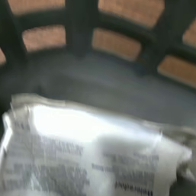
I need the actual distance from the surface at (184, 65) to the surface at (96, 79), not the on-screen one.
My estimate is 4 cm.
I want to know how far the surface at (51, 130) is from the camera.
About 10 cm from the camera.
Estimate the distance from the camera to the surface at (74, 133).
10 cm or so.
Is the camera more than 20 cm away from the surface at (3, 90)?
no
